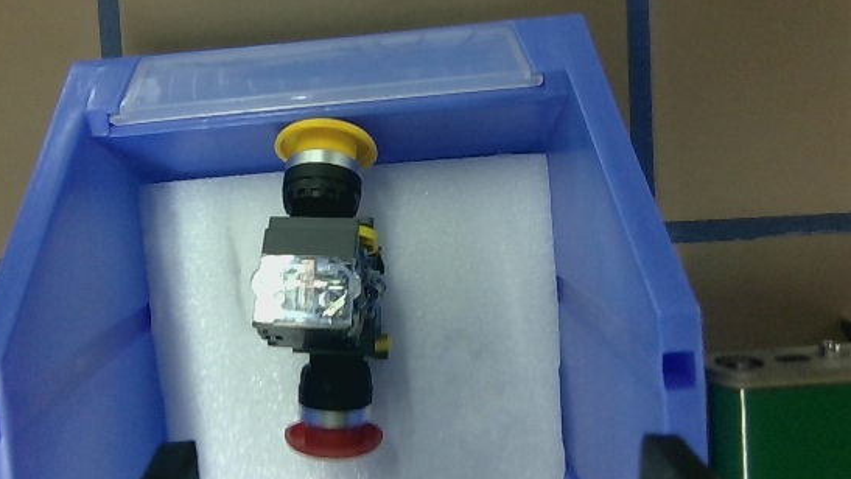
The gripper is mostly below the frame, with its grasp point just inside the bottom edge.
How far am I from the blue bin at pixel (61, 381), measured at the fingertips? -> ~137 mm.
